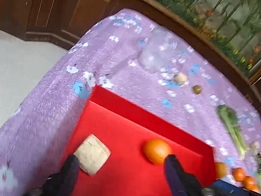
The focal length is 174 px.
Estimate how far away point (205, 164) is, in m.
0.277
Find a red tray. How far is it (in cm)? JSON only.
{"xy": [145, 116], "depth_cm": 25.2}
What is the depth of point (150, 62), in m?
0.358
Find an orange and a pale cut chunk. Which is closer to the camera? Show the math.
Orange: at (157, 151), depth ~ 22.3 cm
Pale cut chunk: at (93, 157), depth ~ 16.8 cm
Depths: 16.8 < 22.3
Answer: pale cut chunk
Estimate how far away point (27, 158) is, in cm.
15.3
